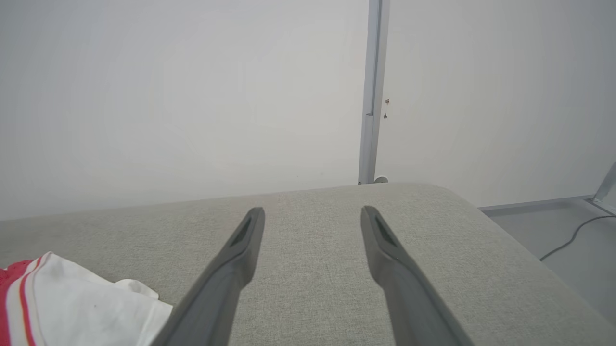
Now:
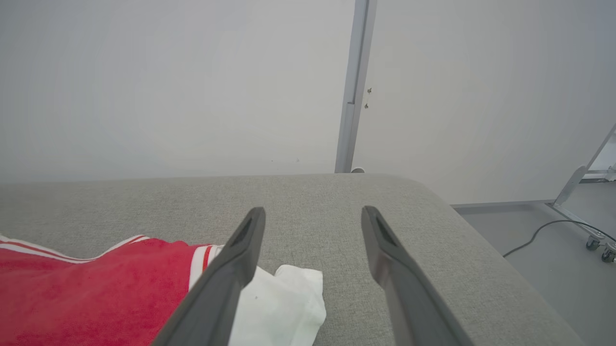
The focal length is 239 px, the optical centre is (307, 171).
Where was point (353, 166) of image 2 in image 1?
[376, 176]
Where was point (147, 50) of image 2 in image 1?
[180, 84]
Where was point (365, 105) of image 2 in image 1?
[385, 116]
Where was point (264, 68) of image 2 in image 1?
[286, 90]
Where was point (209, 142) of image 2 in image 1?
[238, 163]
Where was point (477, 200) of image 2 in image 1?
[510, 201]
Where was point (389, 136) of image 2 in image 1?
[410, 143]
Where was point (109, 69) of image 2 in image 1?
[148, 104]
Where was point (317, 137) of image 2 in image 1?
[339, 150]
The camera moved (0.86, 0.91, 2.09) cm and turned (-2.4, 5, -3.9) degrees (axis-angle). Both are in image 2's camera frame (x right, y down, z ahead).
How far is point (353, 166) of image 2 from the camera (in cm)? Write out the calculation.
Same point in image 1: (376, 176)
Lens distortion: small
Without the rotation = (376, 176) rotated by (2.4, -5, 3.9) degrees = (354, 170)
Disparity in y = 170 - 166 = 4 px, too small to triangulate
Depth by eye ≈ 69.2 cm
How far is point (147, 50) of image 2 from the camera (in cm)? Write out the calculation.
Same point in image 1: (180, 84)
Lens distortion: small
Without the rotation = (180, 84) rotated by (2.4, -5, 3.9) degrees = (156, 58)
Disparity in x = 156 - 147 = 9 px, too small to triangulate
Depth by eye ≈ 43.2 cm
